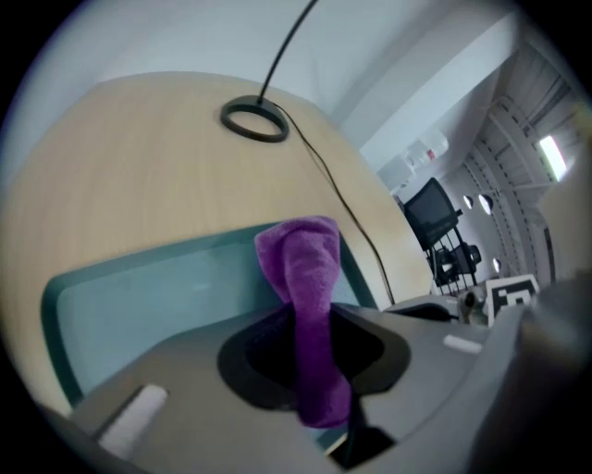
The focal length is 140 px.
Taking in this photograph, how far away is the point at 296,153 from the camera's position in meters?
0.246

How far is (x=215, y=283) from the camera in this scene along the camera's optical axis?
0.329 feet

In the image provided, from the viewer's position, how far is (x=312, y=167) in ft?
0.821

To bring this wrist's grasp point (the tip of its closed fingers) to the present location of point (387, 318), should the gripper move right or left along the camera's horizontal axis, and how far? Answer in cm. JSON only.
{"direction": "right", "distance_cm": 4.0}

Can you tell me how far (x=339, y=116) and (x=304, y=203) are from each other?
878 mm

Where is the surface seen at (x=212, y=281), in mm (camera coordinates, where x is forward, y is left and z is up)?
(99, 71, -38)

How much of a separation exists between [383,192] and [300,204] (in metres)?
0.363

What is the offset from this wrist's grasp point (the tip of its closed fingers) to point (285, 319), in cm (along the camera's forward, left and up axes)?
(-2.8, 1.7, -0.2)

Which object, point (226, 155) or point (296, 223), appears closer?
point (296, 223)

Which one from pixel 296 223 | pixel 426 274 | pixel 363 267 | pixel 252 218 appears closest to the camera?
pixel 296 223

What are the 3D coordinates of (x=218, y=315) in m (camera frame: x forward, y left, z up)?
(0.091, 0.064, -0.063)

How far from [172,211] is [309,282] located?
0.140 metres

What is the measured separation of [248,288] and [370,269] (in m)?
0.187

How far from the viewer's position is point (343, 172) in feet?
1.017

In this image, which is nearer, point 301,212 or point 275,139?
point 301,212

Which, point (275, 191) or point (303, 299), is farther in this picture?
point (275, 191)

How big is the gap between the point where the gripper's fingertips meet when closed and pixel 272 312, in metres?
0.040

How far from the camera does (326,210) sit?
0.214 m

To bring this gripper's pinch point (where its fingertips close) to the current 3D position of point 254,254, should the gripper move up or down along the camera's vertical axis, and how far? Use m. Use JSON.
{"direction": "up", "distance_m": 0.035}

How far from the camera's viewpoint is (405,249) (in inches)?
12.51

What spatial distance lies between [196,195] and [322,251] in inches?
5.37

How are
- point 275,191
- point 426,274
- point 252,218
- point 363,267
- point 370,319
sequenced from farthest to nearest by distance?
point 426,274 > point 363,267 > point 275,191 > point 252,218 > point 370,319

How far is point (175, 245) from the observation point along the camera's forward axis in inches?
3.63

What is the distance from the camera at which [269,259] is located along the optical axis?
114mm

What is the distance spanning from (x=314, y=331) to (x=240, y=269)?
3.12 inches

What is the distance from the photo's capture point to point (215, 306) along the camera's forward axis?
9.3 centimetres

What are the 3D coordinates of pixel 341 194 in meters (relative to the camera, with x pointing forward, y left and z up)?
(0.259, -0.081, 0.079)
